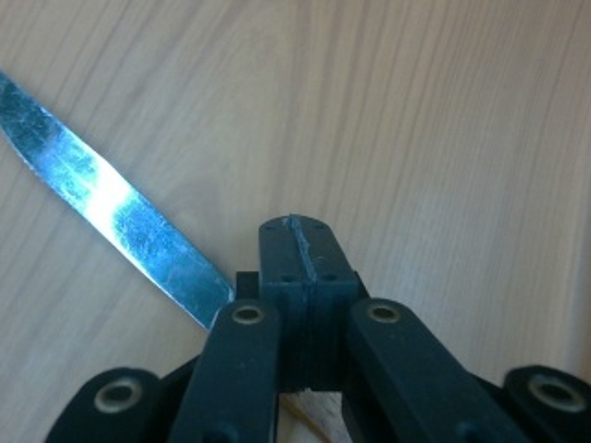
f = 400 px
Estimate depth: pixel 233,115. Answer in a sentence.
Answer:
From the lens, pixel 233,115 is about 12.7 cm away.
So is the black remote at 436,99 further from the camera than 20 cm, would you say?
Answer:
No black remote in view, so I can't say.
